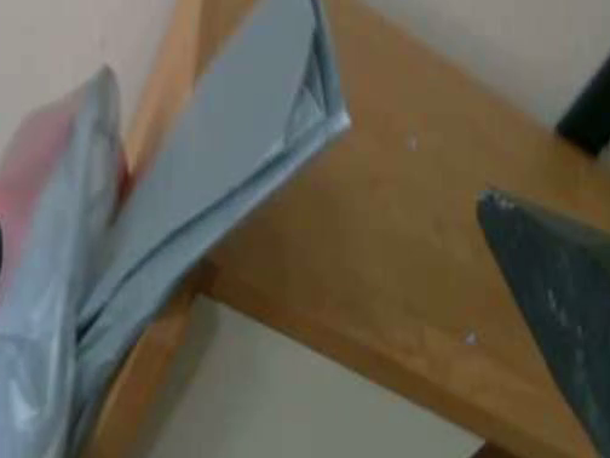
Q: Looking at this photo, what's the depth of the spot at pixel <132, 64>? Measure in cm. Answer in JSON.
A: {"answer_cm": 57}
Q: Under 10 cm from the camera, the spot at pixel <519, 375>? Answer in JSON.
A: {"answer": false}
Q: Determine whether the spot at pixel <224, 390> is positioned farther from the camera than the spot at pixel <161, 244>. Answer in JSON.
A: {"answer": true}
Q: Need depth of the spot at pixel <471, 394> from the camera. Measure in cm. Answer in JSON.
A: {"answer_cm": 29}
